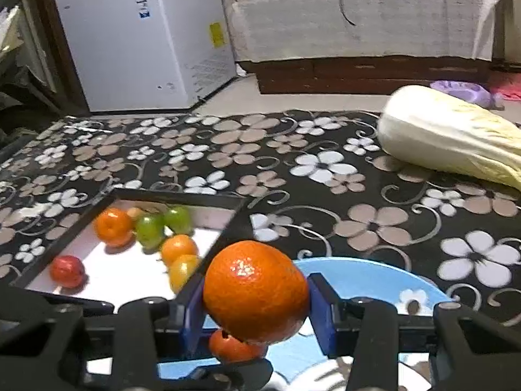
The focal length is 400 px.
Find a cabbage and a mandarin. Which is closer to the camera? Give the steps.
Cabbage: at (465, 139), depth ≈ 36.1 cm
Mandarin: at (253, 290), depth ≈ 12.0 cm
Compare the depths: 12.0 < 36.1
Closer to the camera: mandarin
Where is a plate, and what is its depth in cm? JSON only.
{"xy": [361, 274], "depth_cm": 27.6}
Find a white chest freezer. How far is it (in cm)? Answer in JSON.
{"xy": [145, 36], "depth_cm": 188.8}
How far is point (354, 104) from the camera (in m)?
1.74
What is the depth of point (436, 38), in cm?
150.1
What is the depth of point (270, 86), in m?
2.04
